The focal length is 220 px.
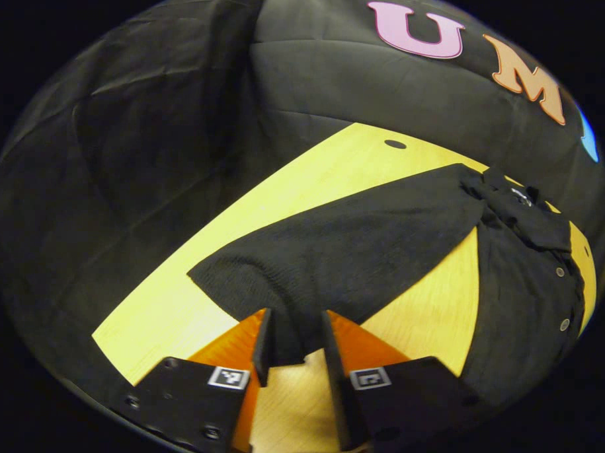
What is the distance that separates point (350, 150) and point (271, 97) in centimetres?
43.5

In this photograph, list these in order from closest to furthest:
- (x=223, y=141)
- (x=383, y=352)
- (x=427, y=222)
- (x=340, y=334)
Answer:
1. (x=383, y=352)
2. (x=340, y=334)
3. (x=427, y=222)
4. (x=223, y=141)

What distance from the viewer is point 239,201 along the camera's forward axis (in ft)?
0.718

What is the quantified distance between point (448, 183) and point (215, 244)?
0.329m

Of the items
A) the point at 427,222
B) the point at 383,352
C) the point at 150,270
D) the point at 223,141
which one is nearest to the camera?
the point at 383,352

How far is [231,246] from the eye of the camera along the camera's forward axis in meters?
0.166

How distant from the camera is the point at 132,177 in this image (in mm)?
327

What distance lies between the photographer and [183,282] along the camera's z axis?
14.1cm

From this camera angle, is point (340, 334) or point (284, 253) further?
point (284, 253)

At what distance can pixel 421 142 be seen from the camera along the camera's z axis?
0.437 metres

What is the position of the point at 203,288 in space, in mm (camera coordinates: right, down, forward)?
(-74, 53, 138)

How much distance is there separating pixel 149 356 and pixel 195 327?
4.9 centimetres

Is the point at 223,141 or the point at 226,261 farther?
the point at 223,141

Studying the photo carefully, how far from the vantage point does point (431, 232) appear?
0.183m

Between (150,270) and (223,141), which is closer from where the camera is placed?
(150,270)

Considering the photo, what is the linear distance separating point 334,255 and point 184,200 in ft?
1.540

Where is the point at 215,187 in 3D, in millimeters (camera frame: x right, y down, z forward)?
(-254, -129, 565)

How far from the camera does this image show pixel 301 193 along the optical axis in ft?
0.759

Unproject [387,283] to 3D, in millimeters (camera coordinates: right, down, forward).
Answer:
(66, 50, 147)

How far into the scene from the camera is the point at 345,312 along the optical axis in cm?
13.1

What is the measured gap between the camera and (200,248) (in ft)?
0.550

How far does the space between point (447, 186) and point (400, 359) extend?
0.286 m

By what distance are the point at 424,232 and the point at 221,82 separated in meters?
0.631
